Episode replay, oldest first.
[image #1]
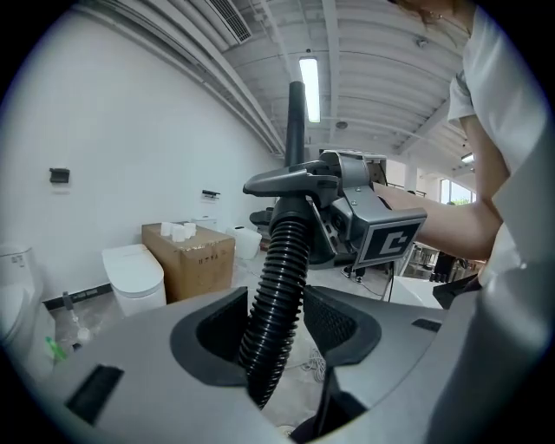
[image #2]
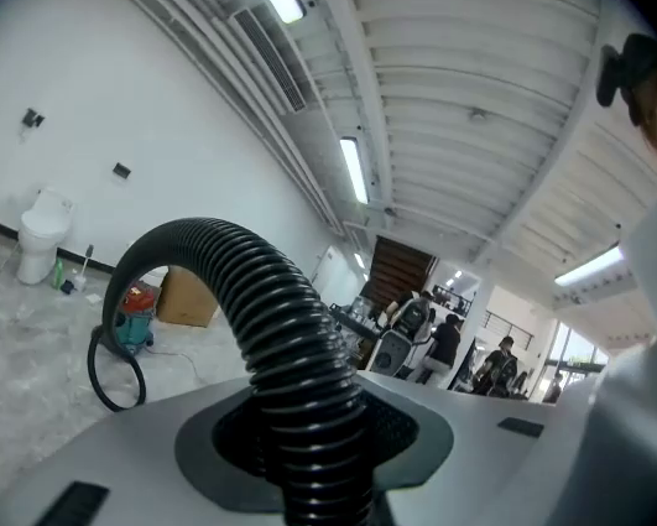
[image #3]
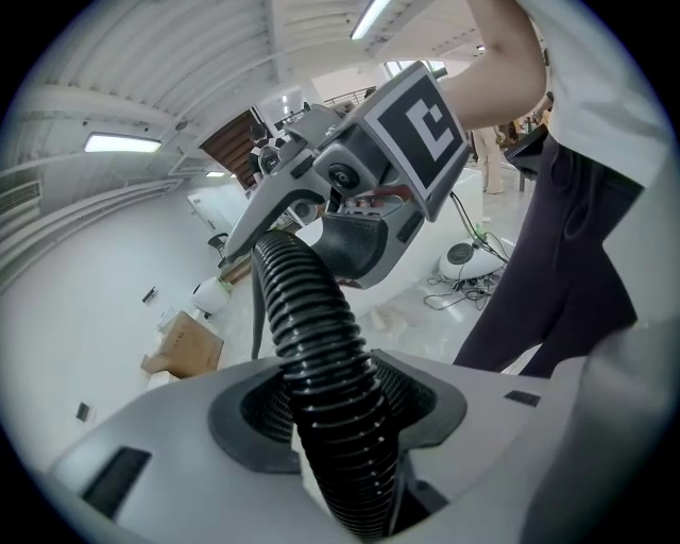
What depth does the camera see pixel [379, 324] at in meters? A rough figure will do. The z-distance from the camera to pixel [379, 324] is 1.0 metres.
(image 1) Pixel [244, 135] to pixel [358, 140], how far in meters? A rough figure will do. Pixel [244, 135] and pixel [358, 140] are 2.5 metres apart.
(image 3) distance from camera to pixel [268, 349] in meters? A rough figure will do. Along the camera's viewing axis, pixel [268, 349] is 1.3 metres out.
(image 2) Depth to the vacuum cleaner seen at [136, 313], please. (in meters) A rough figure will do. The depth of the vacuum cleaner seen at [136, 313] is 0.7 metres.
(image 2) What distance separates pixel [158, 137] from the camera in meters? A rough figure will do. From where the picture was taken, pixel [158, 137] is about 1.3 metres away.
